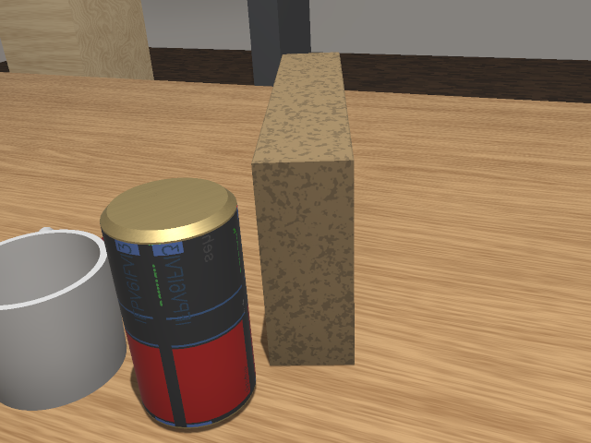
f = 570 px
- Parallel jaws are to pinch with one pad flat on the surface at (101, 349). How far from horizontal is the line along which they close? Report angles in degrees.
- Approx. 2 deg.
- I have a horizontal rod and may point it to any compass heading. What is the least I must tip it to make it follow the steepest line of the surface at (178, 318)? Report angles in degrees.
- Approx. 90 deg.
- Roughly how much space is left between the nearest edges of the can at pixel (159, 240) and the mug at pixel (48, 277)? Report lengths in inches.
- Approx. 0.8 inches.
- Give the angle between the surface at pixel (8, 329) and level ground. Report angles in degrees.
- Approx. 89 deg.
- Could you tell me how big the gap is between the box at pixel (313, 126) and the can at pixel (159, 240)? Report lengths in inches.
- Approx. 0.4 inches.
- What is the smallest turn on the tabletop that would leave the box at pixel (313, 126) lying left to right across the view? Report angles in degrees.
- Approx. 88 deg.
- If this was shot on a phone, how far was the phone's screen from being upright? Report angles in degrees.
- Approx. 28 deg.
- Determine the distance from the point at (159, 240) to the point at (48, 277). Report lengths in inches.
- Approx. 6.5 inches.
